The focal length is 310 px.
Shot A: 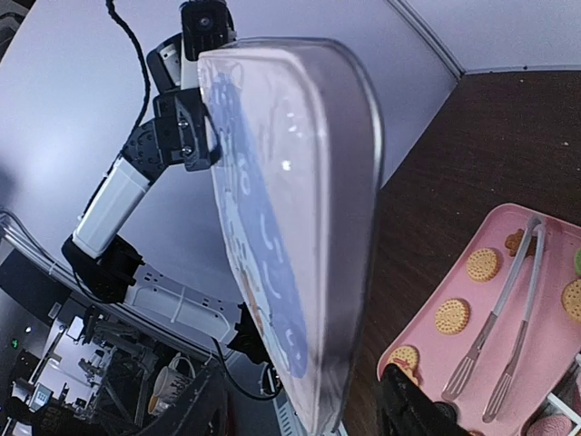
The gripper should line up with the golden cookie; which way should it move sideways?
right
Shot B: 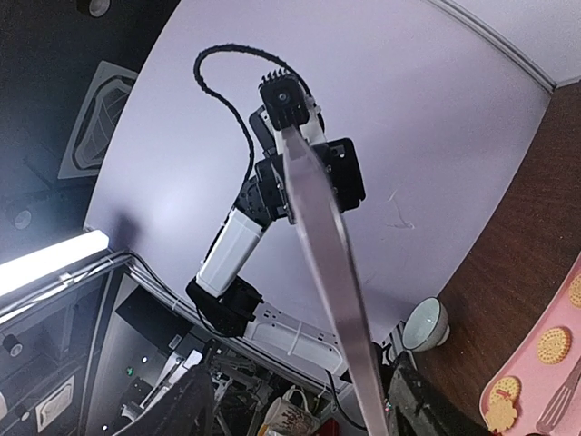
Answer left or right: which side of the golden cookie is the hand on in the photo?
left
